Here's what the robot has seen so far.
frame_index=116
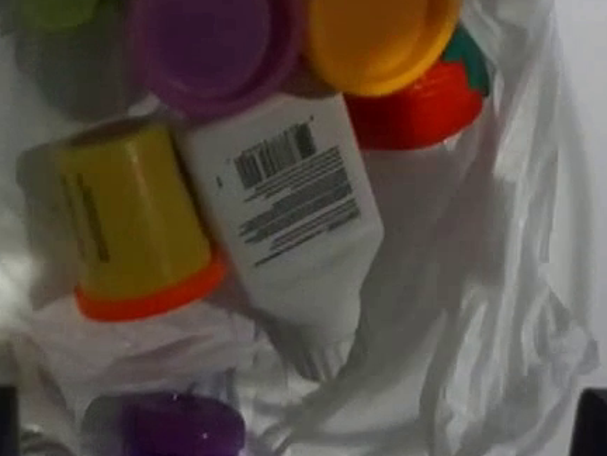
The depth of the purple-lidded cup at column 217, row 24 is 29.5 cm.
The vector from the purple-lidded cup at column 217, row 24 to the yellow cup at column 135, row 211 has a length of 6.3 cm.
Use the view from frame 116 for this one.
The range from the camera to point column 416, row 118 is 35.4 cm.
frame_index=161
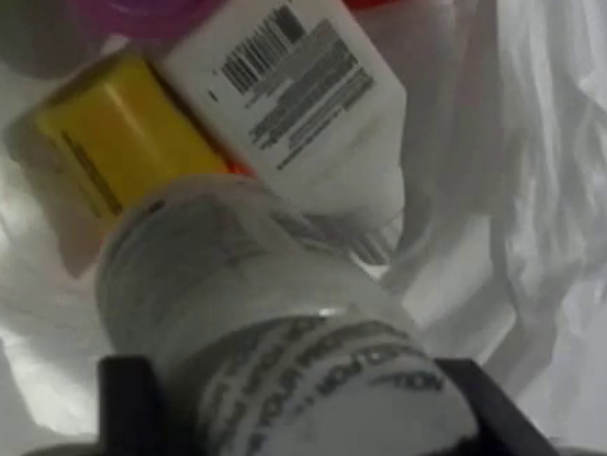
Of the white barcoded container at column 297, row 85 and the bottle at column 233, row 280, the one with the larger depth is the white barcoded container.
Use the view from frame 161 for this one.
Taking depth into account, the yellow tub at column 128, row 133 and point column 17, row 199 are 5.2 cm apart.
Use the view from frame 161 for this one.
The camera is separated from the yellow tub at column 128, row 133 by 30.0 cm.
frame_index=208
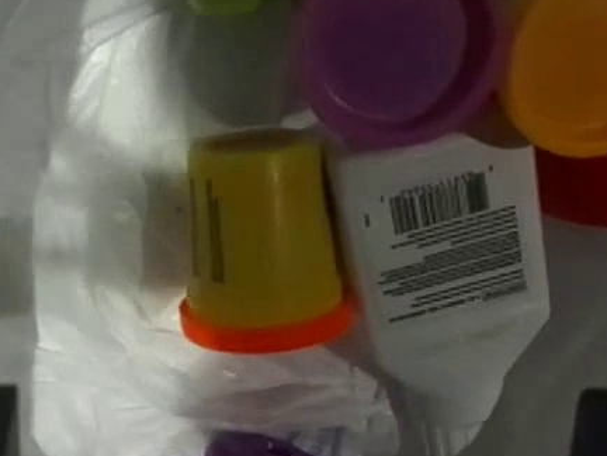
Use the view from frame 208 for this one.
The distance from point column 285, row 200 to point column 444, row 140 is 4.5 cm.
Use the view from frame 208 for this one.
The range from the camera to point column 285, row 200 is 28.7 cm.
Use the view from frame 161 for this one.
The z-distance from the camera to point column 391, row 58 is 35.9 cm.
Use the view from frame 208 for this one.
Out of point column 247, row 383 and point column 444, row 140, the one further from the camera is point column 247, row 383.
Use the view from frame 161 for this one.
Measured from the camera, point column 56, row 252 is 33.7 cm away.
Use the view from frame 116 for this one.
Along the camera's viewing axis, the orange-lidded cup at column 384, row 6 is 31.6 cm out.
